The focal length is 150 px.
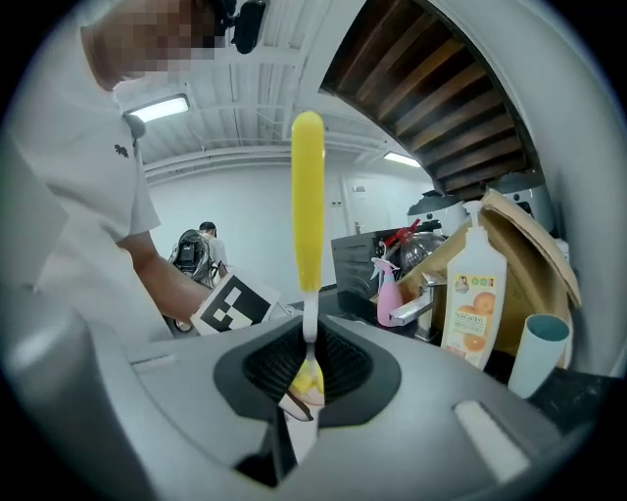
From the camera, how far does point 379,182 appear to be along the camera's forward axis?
2.930m

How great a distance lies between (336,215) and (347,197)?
1.454ft

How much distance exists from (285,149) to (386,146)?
5.855ft

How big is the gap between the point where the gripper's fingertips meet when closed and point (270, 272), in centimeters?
229.0

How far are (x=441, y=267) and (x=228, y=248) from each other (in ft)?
8.006

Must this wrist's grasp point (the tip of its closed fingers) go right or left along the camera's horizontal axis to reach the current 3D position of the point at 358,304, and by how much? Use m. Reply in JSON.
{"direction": "right", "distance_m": 0.196}

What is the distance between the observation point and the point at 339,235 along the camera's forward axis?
103.83 inches

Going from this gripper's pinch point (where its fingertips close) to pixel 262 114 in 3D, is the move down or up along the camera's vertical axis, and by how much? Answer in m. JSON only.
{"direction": "up", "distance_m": 1.659}

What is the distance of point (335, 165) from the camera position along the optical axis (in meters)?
2.661

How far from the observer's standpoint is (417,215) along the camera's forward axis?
3.741 feet

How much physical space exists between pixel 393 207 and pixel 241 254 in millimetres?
3144

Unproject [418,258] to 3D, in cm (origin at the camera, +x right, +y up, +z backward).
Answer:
(44.3, -6.0, -54.9)

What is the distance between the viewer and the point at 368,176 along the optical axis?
2.862m

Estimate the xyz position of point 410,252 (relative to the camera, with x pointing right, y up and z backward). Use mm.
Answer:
(430, -36, -588)

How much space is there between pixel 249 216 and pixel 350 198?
1.848m

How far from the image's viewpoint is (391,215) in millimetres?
2970

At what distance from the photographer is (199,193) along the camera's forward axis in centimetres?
198.1

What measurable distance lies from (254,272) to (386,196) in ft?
9.907

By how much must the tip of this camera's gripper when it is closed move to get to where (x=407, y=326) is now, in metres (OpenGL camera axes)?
(0.281, -0.188, -0.255)

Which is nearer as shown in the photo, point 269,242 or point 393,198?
point 269,242

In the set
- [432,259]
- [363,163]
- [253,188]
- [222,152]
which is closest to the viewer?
[432,259]

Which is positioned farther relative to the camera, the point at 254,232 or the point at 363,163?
the point at 363,163

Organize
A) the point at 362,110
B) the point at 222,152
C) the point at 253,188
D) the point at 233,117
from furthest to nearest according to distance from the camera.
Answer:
the point at 253,188 → the point at 222,152 → the point at 233,117 → the point at 362,110

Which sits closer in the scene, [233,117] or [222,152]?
[233,117]

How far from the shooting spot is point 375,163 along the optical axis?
2915 millimetres

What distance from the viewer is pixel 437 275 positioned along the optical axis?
0.892ft

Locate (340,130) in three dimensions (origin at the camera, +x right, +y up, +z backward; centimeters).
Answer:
(39.9, 172.3, -189.4)
